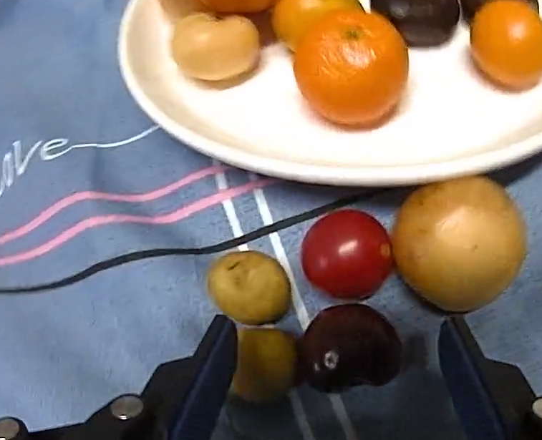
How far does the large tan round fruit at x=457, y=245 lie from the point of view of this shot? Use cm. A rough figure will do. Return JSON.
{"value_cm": 12}

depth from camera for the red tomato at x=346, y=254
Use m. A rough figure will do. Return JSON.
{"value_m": 0.14}

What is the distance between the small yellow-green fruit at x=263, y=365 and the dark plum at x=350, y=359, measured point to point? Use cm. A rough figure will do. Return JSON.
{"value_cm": 3}

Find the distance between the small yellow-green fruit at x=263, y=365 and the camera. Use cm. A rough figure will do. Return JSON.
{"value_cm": 13}

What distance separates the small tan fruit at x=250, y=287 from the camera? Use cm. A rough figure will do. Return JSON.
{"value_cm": 14}

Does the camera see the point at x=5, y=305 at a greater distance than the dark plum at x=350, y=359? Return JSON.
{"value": true}

